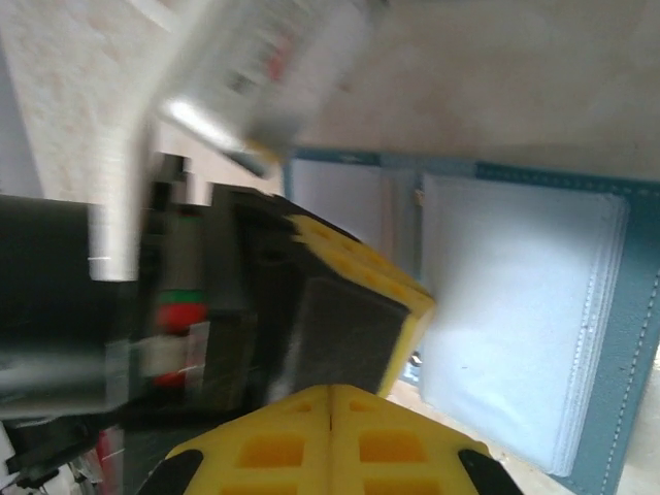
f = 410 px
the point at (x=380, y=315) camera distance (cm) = 11.2
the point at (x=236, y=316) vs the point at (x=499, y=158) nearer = point at (x=236, y=316)
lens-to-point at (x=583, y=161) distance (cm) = 11.8
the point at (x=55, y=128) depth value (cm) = 43.8
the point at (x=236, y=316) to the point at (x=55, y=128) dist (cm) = 48.2
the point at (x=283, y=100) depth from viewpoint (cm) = 8.0
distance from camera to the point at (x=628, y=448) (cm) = 13.0
